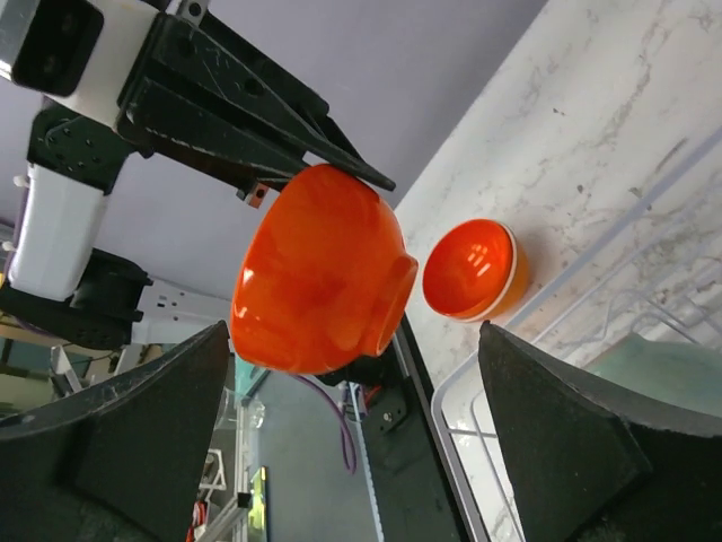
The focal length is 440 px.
Please tell me the depth of the held bowl near [322, 271] as seen from the camera. I need it in cm. No need to be exact. Just the number.
18
how much behind the surface at [260, 244] is the surface at [519, 134]
I need it in cm. No need to be exact. Just the number.
39
How far are the surface at [476, 360] and the held bowl near [322, 271] from each other? I need it in cm. No need to be exact. Just the number.
36
From this vantage point, how far off is the surface at [126, 522]? I need it in cm. No need to be exact. Just the number.
8
Tell me the distance between the camera and the surface at [369, 112]. I need it in cm. No need to be exact. Just the number.
73
How far back from the surface at [55, 183] is the surface at [428, 512] along the optical axis? I need it in cm. No need to be exact. Just the number.
16
